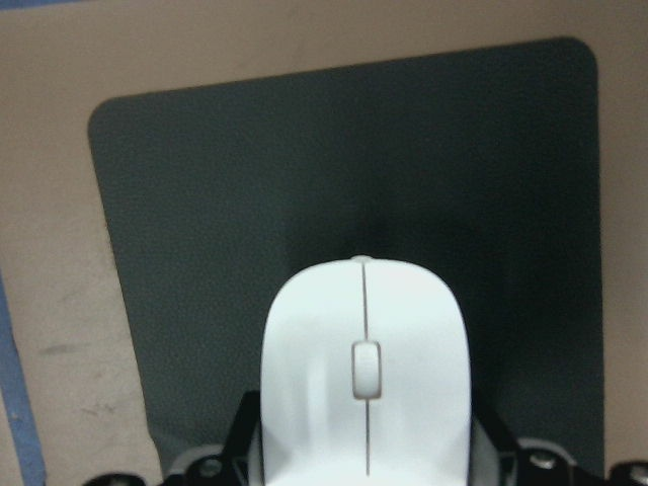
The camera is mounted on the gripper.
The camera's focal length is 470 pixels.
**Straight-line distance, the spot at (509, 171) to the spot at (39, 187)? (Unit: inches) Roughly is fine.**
Around 6 in.

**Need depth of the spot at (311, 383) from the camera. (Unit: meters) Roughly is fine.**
Around 0.13 m.

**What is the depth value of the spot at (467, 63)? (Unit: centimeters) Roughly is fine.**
Around 15 cm.

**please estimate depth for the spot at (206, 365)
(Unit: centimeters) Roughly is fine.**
Around 17 cm.

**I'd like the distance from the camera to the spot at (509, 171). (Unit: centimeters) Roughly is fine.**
Around 15 cm.

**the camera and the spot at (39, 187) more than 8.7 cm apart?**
Yes.

